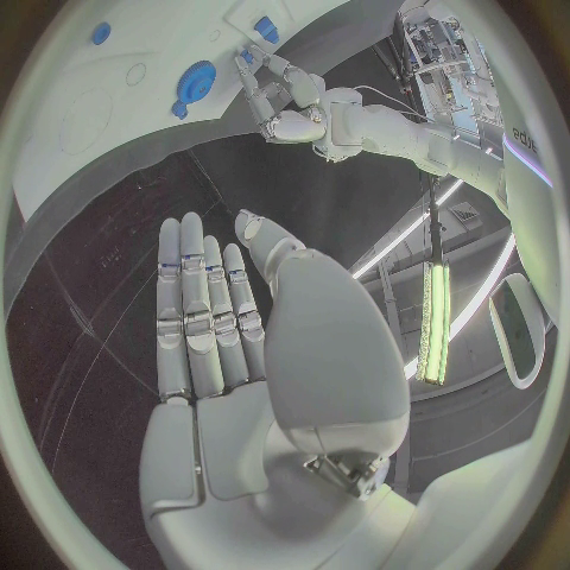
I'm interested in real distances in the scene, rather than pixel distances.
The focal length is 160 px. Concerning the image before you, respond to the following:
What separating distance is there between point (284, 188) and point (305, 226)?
248 mm

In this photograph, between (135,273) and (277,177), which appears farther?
(277,177)

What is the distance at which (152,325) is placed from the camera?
58.3 cm

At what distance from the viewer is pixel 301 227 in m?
1.00

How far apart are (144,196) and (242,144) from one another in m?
0.53

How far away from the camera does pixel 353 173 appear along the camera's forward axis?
803mm

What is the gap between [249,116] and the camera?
16.35 inches

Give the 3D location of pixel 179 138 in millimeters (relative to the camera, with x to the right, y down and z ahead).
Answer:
(-203, -237, 234)

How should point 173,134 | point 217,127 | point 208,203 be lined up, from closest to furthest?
point 173,134, point 217,127, point 208,203

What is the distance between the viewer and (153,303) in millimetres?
593

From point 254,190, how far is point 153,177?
21.56 inches

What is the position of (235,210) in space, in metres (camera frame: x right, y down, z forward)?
(-0.274, -0.365, 0.927)

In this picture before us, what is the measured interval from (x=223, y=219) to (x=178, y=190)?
0.32 meters

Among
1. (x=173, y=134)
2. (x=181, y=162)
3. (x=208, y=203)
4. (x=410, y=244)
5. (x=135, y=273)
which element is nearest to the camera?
(x=173, y=134)

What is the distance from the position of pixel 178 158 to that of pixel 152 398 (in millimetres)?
988

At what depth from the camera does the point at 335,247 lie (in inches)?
44.02

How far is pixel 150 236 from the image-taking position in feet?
1.88

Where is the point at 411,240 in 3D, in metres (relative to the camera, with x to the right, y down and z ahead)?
(2.510, -0.674, 2.406)

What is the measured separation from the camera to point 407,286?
7.103ft

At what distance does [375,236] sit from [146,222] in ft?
4.76

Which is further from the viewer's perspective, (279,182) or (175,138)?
(279,182)

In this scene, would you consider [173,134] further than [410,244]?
No

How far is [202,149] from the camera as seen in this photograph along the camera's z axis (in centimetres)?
69.8
